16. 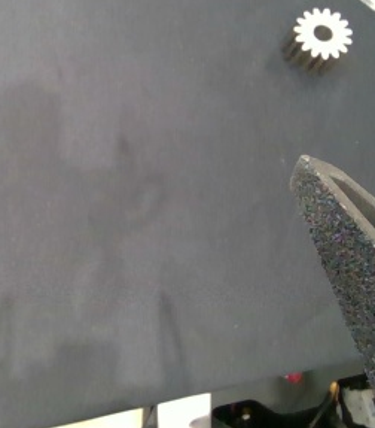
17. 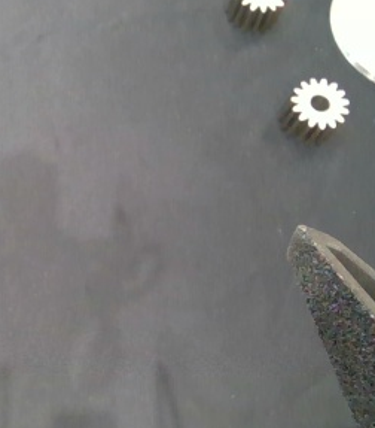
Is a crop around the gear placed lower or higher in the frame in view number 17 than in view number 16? Lower.
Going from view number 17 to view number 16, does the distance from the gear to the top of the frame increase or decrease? Decrease.
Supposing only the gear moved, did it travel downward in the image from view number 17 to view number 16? No.
